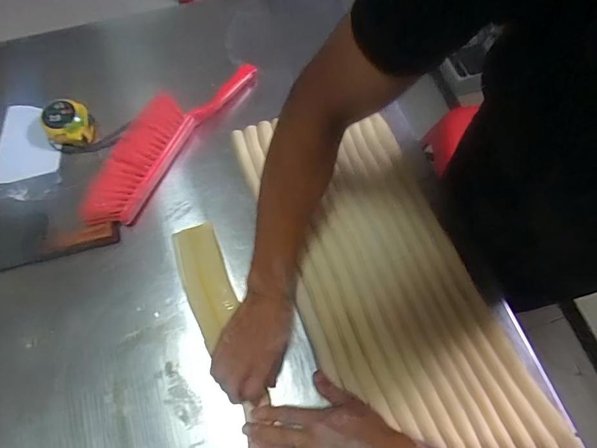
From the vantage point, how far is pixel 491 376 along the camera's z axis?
1.911ft

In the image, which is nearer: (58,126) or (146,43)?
(58,126)

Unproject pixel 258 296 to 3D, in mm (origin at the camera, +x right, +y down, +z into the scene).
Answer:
(-51, 93, 511)

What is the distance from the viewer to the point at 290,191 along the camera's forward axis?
0.455 m

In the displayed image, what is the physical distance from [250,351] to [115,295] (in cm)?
24.1

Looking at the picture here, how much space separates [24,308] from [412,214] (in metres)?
0.616

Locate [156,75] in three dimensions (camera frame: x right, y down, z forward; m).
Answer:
(-0.311, -0.325, 0.878)

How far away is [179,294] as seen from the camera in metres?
0.604

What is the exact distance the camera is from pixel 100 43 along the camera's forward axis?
0.756m

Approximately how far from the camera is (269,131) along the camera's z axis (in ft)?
2.264

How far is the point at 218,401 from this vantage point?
53.4cm

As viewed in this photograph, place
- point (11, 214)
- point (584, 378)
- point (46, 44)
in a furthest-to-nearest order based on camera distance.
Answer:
point (584, 378) > point (46, 44) > point (11, 214)

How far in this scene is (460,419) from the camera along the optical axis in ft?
1.763

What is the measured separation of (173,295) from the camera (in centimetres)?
60.2

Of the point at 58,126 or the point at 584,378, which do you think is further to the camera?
the point at 584,378

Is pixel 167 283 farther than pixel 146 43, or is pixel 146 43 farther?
pixel 146 43

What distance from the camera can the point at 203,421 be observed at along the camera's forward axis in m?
0.538

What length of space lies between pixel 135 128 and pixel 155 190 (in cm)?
10.8

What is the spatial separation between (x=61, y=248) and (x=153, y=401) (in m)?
0.265

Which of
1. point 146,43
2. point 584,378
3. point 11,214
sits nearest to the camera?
point 11,214

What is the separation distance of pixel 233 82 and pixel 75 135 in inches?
11.04

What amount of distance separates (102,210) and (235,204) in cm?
20.2

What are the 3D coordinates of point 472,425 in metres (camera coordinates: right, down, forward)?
(0.231, 0.267, 0.532)
